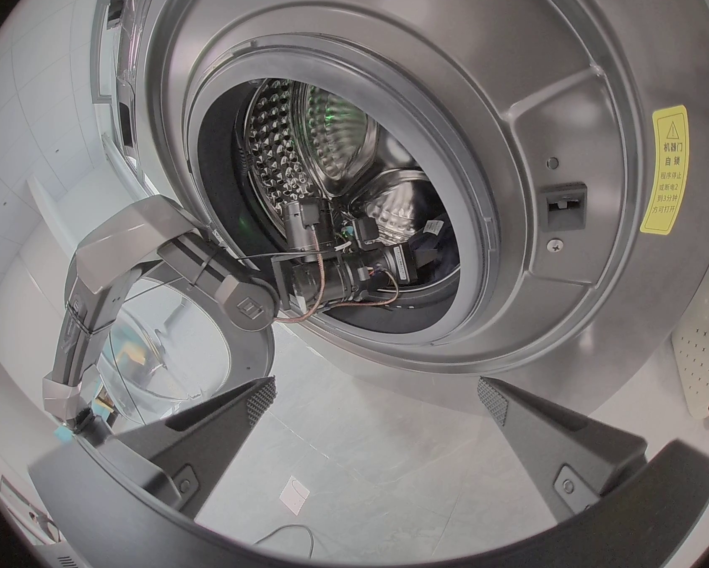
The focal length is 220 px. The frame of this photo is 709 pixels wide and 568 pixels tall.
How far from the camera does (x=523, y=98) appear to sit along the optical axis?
4.7cm

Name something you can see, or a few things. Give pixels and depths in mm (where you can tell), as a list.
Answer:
- yellow warning sticker (668, 170)
- door latch (564, 204): 66 mm

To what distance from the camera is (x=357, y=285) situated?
25.5 centimetres

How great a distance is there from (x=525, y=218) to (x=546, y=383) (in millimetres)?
200

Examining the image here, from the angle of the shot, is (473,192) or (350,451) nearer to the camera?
(473,192)

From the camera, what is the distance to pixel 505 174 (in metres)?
0.073

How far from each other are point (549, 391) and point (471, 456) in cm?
27.4

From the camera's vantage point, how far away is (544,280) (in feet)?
0.321

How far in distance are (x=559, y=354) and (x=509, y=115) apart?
174 millimetres

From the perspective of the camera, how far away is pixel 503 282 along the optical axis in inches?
4.61

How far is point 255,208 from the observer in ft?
0.983

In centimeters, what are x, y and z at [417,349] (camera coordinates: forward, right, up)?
(25.5, 7.6, -8.1)

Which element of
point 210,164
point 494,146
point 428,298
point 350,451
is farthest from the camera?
point 350,451

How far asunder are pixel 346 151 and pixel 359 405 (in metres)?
0.630

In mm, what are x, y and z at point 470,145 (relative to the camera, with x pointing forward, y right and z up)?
(72, 47, 57)

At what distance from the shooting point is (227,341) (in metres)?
0.360

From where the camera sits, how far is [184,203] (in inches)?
10.56

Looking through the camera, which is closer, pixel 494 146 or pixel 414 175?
pixel 494 146
